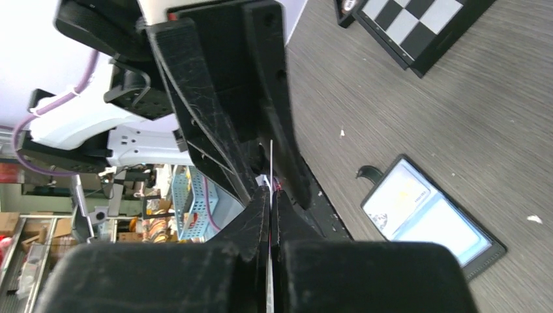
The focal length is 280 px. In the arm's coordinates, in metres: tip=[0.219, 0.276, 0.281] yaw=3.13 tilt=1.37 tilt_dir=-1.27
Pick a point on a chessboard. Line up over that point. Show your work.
Chessboard: pixel (417, 27)
Spot straight below the gripper: (491, 219)
Offset right in the picture ≈ -0.015 m
Offset up in the picture ≈ 0.234 m
Picture right, in the arm's axes = (cos(yaw), sin(yaw)) = (cos(3.13), sin(3.13)) = (-1.000, 0.012)
Picture up, in the arm's axes = (-sin(yaw), cos(yaw)) = (-0.012, -1.000)
Move = offset right · picture right + offset up · picture up = -0.015 · (-1.000, 0.012) + 0.234 · (-0.012, -1.000) = (0.012, -0.234) m
Target = tip + move = (0.219, 0.276) + (0.012, -0.234) = (0.231, 0.042) m
Distance to move = √(0.012² + (-0.234)²) = 0.234 m
Lined up to begin with (within 0.02 m)? 0.234 ≥ 0.02, so no
